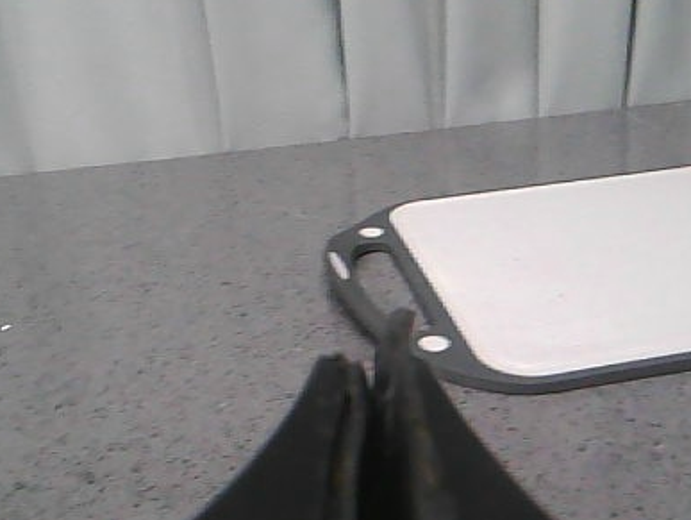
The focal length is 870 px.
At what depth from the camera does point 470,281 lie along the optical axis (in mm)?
528

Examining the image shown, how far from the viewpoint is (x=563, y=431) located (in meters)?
0.404

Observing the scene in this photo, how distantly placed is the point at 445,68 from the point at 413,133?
67 mm

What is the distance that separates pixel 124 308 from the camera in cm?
54.0

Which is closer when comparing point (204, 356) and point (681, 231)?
point (204, 356)

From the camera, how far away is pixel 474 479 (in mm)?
87

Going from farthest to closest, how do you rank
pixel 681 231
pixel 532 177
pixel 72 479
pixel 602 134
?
pixel 602 134 → pixel 532 177 → pixel 681 231 → pixel 72 479

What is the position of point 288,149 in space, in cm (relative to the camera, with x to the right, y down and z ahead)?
(-5.2, -10.1, 79.8)

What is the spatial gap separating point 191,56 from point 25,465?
441mm

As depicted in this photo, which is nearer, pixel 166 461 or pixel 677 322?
pixel 166 461

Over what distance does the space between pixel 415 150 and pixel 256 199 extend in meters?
0.165

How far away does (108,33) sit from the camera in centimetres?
74.0

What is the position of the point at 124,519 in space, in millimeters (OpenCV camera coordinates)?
(-91, 107, 373)

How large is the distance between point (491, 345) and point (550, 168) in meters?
0.294

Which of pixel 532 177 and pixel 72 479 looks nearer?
pixel 72 479

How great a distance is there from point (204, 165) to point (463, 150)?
22.8 centimetres

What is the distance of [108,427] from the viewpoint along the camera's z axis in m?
0.430

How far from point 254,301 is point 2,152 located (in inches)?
13.96

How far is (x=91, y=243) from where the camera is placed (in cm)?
62.8

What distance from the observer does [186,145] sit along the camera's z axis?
0.794 meters

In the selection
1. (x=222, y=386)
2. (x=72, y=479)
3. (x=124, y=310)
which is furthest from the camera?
(x=124, y=310)

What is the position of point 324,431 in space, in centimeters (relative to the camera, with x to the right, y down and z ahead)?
(-0.2, 1.9, 9.9)

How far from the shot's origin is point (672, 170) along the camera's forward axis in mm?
672
